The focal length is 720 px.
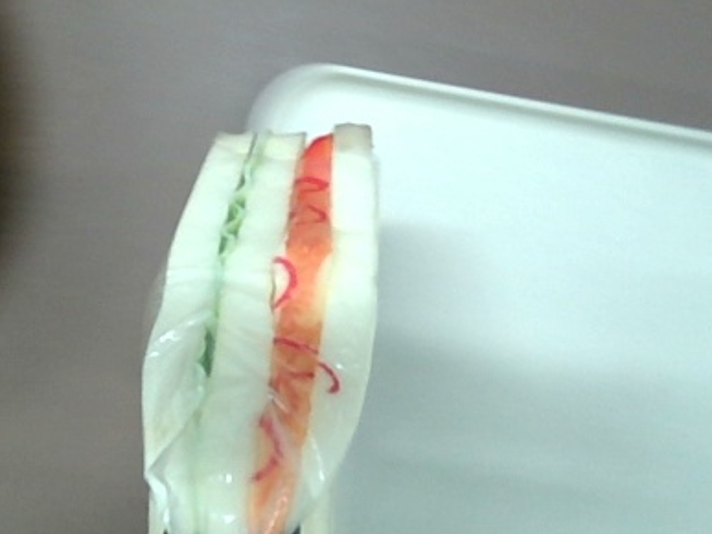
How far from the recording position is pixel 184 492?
126 millimetres

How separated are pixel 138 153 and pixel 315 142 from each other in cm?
17.7

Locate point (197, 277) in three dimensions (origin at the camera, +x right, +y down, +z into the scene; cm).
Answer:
(-3.4, 0.2, 14.9)

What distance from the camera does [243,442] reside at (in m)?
0.128

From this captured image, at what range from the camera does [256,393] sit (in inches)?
5.24

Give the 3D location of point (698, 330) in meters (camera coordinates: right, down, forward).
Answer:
(0.158, 0.030, 0.345)

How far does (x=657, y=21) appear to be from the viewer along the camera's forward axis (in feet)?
1.093

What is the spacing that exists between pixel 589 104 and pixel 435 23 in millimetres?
79

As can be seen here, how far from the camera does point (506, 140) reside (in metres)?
0.337

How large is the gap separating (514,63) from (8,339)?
0.912 ft

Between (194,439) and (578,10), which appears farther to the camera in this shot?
(578,10)

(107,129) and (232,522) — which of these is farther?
(107,129)

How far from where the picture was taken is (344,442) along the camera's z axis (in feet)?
0.456

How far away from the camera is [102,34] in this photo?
13.05 inches

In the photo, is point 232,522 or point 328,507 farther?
point 328,507

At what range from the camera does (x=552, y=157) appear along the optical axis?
1.107 ft

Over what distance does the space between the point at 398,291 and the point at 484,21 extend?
0.129 meters

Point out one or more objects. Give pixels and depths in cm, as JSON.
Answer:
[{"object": "sandwich", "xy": [264, 350], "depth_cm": 13.8}, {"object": "tray", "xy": [619, 404], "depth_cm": 34.8}]
